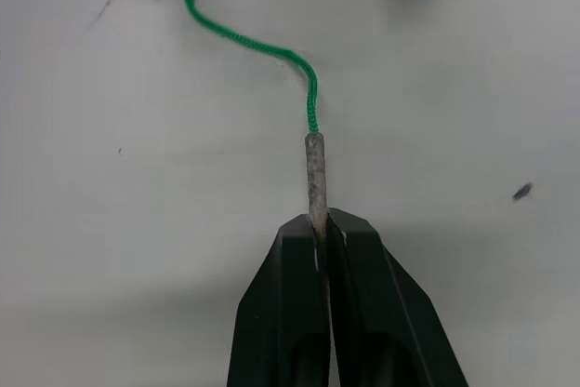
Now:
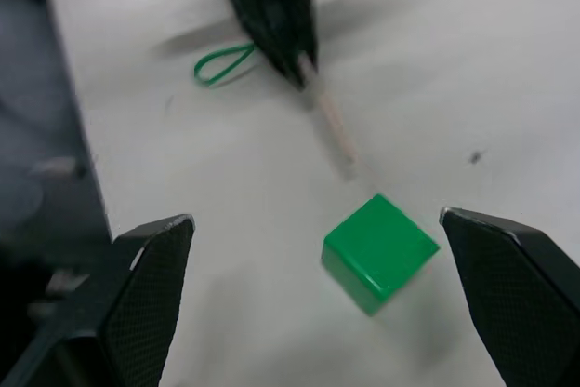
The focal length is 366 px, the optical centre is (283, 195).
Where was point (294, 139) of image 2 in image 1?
[268, 98]
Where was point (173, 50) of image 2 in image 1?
out of view
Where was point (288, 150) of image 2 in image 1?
[255, 113]
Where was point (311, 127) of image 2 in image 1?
[299, 86]
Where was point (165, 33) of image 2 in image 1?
out of view
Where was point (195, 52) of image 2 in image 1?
out of view
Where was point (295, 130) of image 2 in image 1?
[273, 85]
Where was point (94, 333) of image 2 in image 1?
on the gripper
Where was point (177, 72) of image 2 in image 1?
out of view
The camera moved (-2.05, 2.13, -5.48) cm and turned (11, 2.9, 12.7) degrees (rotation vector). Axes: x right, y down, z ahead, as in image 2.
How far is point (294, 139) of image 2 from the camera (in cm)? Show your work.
Match in image 1: (268, 98)
Lens distortion: small
Without the rotation = (268, 98) rotated by (-11, -2.9, -12.7) degrees = (237, 177)
Disparity in x = 237 − 294 = -57 px
Pixels from centre = 237 − 283 = -46 px
Depth = (focal length × move right − pixels from centre × move ahead) / disparity = (366 × (-2.05) − (-46) × (-5.48)) / (-57) = (-750.3 − 252.08) / (-57) = -1002.38 / (-57) = 17.6 cm
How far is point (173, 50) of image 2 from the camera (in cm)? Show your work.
Match in image 1: out of view, so can't triangulate
Estimated depth ≈ 20.9 cm
